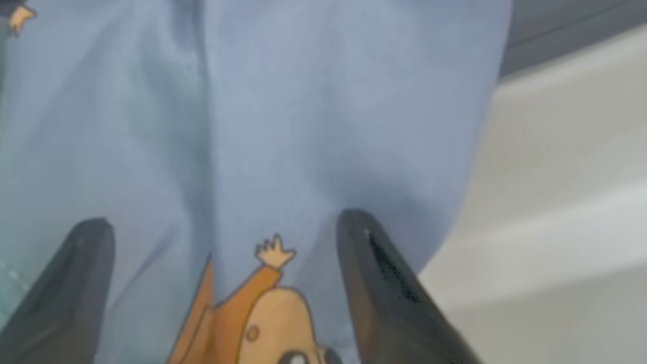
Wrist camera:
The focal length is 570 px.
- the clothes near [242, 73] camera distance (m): 0.093
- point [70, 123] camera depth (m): 0.093
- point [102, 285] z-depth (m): 0.087
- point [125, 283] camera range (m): 0.097
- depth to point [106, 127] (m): 0.093
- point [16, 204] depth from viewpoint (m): 0.093
